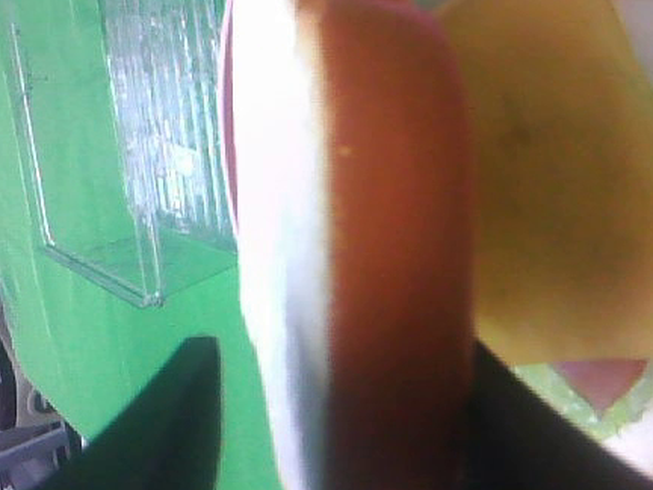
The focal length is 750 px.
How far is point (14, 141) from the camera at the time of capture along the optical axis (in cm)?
55.1

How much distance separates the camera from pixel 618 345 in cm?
14.6

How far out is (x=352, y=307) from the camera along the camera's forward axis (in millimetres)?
90

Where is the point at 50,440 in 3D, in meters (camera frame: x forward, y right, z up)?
(3.003, -1.072, -0.757)

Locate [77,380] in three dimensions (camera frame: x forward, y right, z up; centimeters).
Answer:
(56.6, -18.4, -9.9)

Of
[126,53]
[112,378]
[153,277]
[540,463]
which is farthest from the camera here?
[112,378]

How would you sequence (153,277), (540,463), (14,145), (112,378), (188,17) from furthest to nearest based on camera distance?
(14,145), (112,378), (188,17), (153,277), (540,463)

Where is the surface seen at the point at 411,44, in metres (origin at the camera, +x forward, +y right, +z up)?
(0.089, 0.010, 0.024)

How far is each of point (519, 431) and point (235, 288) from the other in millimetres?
256

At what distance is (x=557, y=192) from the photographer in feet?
0.47

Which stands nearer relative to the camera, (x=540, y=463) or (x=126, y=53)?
(x=540, y=463)

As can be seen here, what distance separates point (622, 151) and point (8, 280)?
619mm

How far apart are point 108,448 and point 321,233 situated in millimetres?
34

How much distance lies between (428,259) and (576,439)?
0.03m

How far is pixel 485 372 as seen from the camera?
4.04 inches

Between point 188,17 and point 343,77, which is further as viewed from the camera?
point 188,17

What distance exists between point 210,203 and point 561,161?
8.30 inches

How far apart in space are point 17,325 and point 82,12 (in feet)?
1.21

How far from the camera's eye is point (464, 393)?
98 mm

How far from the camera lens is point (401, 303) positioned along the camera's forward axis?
9.0cm

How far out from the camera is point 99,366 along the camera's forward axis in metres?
0.52

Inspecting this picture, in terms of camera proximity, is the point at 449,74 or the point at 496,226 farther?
the point at 496,226

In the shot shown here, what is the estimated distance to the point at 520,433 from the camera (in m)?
0.09
